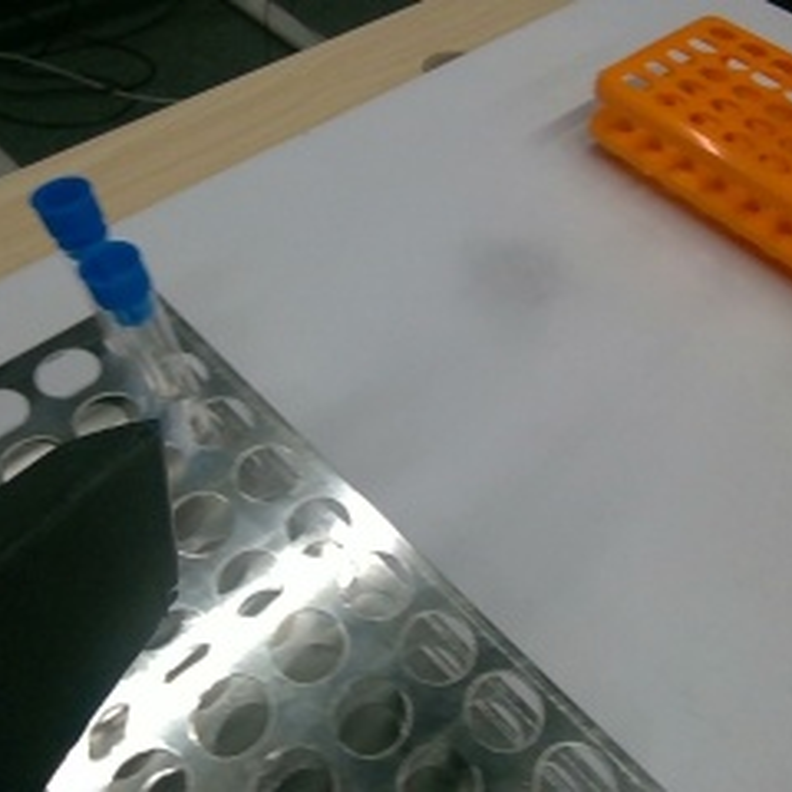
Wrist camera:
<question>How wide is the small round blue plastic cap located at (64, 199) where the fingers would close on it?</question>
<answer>1.4 cm</answer>
